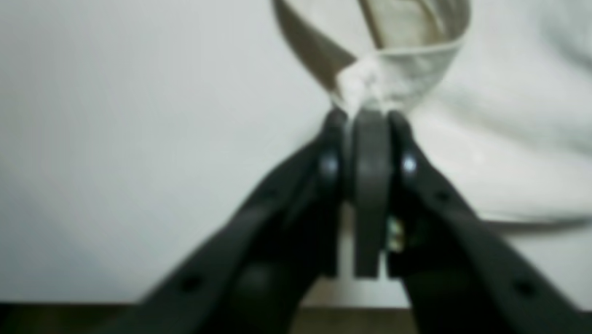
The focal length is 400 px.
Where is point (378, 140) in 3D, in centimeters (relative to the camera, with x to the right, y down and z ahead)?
(2.2, -0.7, 10.1)

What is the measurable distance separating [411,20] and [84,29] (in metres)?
0.112

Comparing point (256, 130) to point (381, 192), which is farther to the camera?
point (256, 130)

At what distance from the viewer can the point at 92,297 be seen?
180 mm

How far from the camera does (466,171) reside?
0.484 feet

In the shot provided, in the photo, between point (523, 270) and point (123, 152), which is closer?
point (523, 270)

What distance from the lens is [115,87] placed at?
15.2 centimetres

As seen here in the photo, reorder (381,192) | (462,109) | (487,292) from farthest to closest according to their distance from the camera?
(462,109), (381,192), (487,292)

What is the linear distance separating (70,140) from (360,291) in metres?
0.128

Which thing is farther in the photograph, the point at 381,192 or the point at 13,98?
the point at 13,98

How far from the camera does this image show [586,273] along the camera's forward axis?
161mm

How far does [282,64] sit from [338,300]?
0.102 m

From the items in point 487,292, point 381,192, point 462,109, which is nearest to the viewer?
point 487,292

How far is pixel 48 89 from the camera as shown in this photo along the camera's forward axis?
155mm

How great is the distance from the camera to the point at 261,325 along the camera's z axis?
0.077 metres

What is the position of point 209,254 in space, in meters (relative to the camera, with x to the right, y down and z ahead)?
(-0.015, 0.015, 0.073)

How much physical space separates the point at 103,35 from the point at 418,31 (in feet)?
0.355

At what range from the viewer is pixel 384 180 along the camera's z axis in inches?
3.75

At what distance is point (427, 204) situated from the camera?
82 millimetres

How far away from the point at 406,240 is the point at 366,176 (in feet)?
0.061

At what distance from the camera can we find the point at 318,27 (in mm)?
137

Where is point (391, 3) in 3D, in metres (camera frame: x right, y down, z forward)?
(0.032, -0.055, 0.129)

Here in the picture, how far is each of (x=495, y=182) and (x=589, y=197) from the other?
0.042 meters
